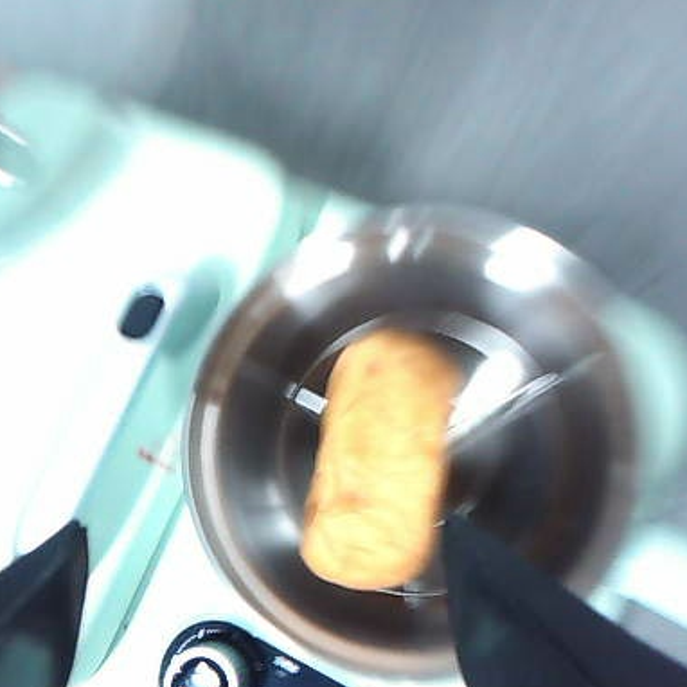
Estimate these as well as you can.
Q1. Tell the distance of the fingers tips to the orange-brown potato near <380, 466>. A rough figure will do. Reply in plain English.
A1. Estimated at 150 millimetres.

